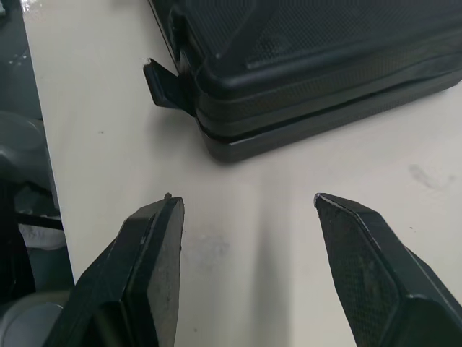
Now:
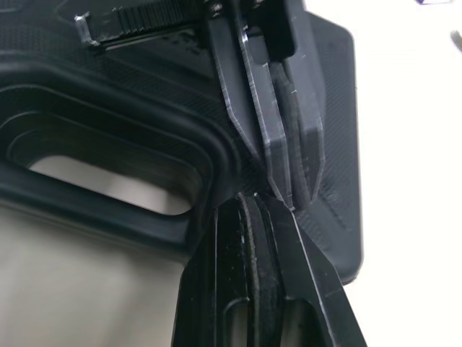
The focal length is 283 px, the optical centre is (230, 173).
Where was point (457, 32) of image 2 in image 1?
out of view
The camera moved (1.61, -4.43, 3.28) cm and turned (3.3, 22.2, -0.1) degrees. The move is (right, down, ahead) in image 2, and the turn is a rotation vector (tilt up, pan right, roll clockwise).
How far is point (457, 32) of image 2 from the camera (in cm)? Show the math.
In image 1: out of view, so can't triangulate
Depth ~ 40.6 cm
